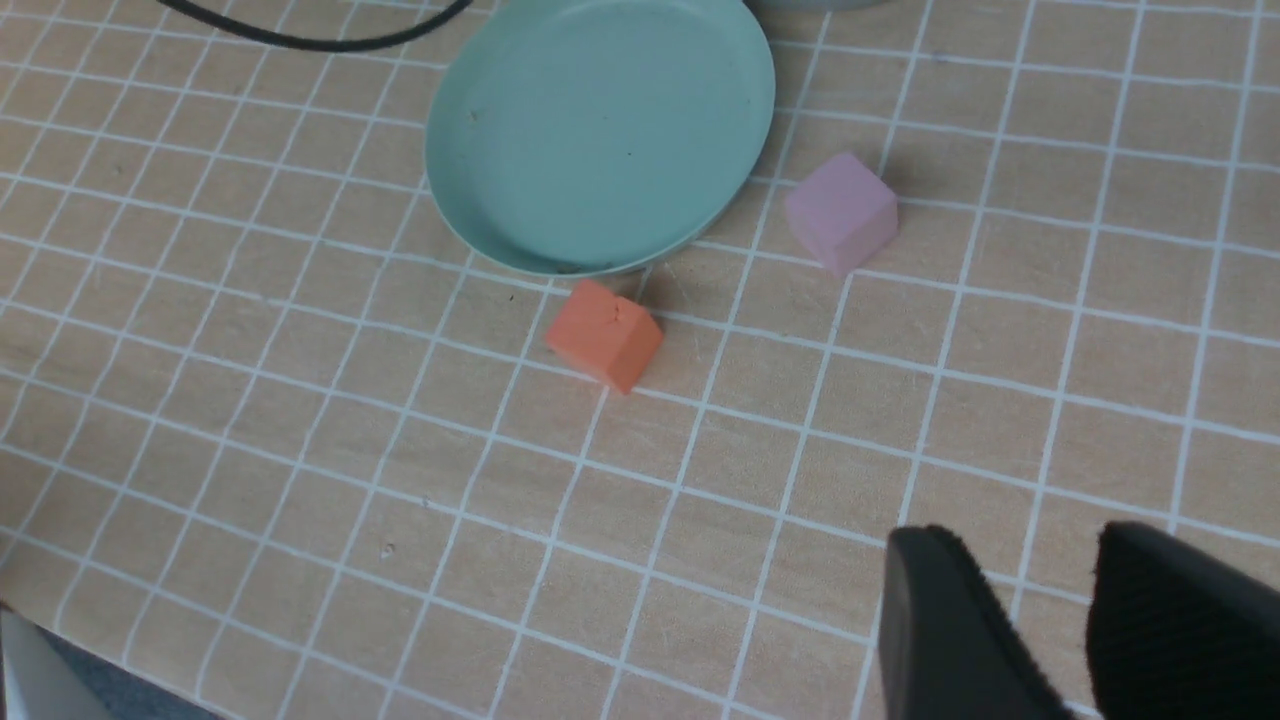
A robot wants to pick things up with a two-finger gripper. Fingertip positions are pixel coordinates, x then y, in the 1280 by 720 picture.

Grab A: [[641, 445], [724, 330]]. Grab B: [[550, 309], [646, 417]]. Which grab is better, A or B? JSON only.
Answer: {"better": "B", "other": "misses"}

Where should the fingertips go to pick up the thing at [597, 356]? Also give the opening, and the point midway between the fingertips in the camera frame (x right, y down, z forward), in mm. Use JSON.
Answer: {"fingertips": [[577, 404], [645, 289]], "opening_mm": 64, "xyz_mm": [-22, -14, 426]}

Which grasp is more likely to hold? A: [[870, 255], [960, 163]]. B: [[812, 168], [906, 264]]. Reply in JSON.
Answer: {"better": "B", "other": "finger_hits_object"}

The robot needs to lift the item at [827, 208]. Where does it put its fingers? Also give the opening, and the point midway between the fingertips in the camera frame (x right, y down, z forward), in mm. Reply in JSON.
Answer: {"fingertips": [[805, 165], [897, 282]], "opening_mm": 76, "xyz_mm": [87, -71, 416]}

